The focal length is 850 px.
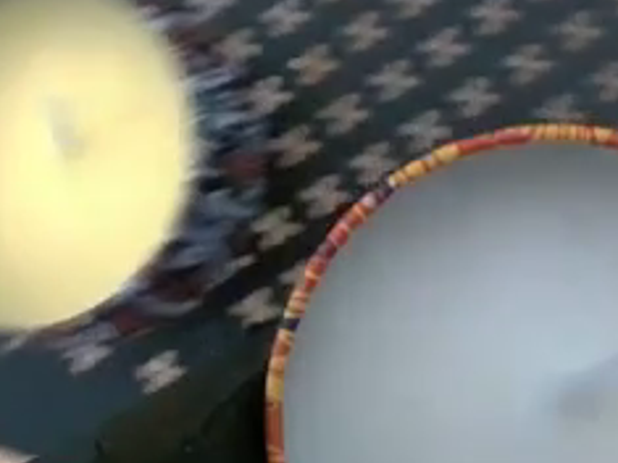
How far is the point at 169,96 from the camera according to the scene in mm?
139

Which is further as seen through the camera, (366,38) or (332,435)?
(366,38)

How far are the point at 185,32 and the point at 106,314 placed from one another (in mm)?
46

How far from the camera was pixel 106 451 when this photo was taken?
7.6 centimetres

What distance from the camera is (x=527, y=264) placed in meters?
0.08

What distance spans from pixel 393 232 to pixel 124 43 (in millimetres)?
73

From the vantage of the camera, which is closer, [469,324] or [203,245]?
[469,324]

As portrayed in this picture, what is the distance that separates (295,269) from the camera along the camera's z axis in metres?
0.17

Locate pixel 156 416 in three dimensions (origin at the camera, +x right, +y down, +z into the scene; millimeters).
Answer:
(-13, 17, 82)

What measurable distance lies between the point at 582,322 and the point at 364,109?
3.54 inches

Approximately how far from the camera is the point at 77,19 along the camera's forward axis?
0.14 m

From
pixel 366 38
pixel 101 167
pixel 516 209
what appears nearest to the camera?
pixel 516 209

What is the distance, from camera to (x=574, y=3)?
0.494ft

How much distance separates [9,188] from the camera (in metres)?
0.15

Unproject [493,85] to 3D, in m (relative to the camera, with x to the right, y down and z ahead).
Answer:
(0.034, -0.027, 0.155)

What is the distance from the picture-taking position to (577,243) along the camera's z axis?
0.265ft

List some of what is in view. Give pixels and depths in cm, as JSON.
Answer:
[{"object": "round candle tin", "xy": [558, 406], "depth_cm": 8.0}]

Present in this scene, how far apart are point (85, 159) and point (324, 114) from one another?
4.5cm
